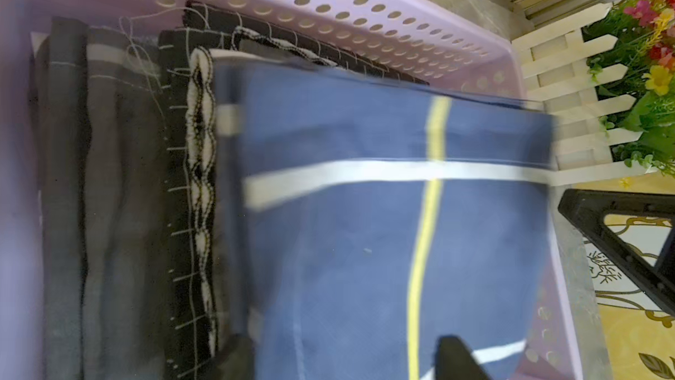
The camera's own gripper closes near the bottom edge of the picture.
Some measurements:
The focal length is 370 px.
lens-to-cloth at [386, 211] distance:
14.8 cm
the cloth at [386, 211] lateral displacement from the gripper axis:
Right 1.9 cm
